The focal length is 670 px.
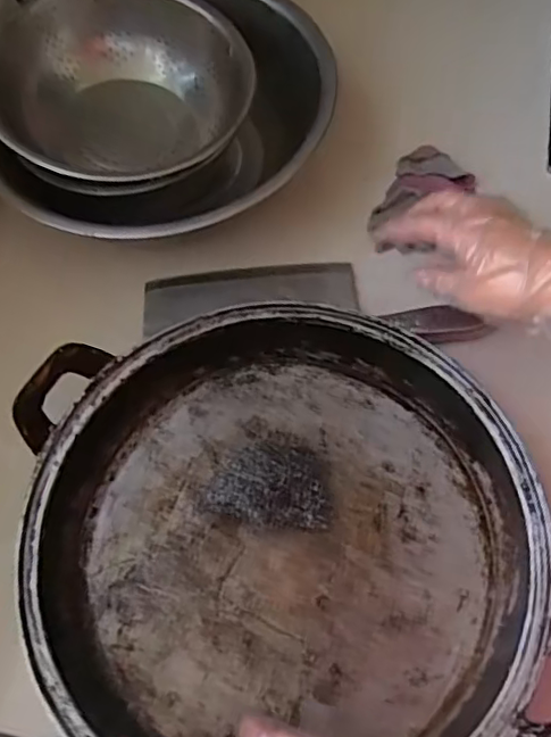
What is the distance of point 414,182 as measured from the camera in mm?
606

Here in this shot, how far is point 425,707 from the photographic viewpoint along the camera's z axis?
0.437m

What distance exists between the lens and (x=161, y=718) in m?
0.441

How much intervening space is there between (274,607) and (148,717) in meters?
0.107

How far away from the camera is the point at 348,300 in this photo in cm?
60.5

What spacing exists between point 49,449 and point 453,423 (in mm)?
294

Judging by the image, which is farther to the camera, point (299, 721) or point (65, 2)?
point (65, 2)

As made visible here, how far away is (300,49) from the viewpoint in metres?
0.624

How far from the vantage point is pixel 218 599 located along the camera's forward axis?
1.546ft

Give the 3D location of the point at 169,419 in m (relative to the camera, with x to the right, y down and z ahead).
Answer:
(-0.083, 0.040, 0.529)

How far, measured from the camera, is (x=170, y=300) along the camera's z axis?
0.590 metres

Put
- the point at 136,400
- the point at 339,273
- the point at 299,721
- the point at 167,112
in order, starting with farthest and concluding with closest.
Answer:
the point at 167,112 → the point at 339,273 → the point at 136,400 → the point at 299,721

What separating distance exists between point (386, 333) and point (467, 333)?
3.30 inches

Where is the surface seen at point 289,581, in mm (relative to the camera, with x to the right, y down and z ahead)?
(10, 151, 474)

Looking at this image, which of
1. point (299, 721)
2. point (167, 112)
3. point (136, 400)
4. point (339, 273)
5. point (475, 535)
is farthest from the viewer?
point (167, 112)

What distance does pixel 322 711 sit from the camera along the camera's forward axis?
0.441 metres

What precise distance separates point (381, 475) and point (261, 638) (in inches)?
5.67

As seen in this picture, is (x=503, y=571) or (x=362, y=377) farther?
(x=362, y=377)

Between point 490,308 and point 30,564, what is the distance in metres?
0.350

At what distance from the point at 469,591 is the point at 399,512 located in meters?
0.072

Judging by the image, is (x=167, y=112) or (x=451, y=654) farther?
(x=167, y=112)

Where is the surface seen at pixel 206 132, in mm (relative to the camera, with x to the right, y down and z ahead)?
(-65, -222, 630)

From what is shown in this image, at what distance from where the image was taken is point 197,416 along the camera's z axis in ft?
1.735
